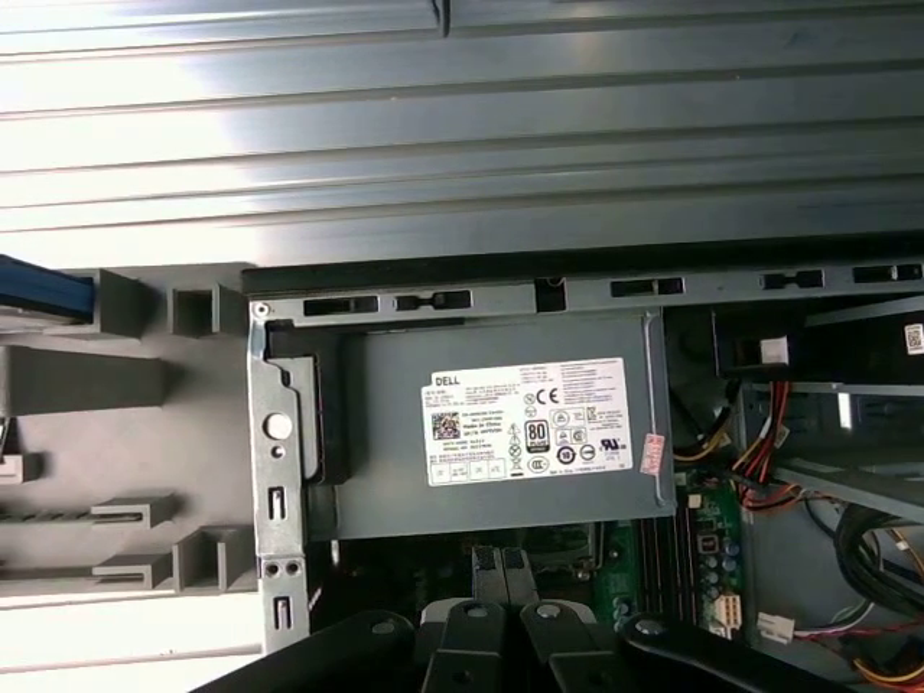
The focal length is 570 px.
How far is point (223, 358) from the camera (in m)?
0.367
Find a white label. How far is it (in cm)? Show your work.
Location: (540, 419)
Endpoints: (425, 430), (626, 413)
Apparent size = sqrt((626 - 425)**2 + (430 - 413)**2) = 202 px
Physical size ~ 7.6 cm
Distance = focal length * physical size / apparent size = 570 * 7.6 / 202 = 21.4 cm
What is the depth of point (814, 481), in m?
0.297
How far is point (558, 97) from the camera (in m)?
0.383
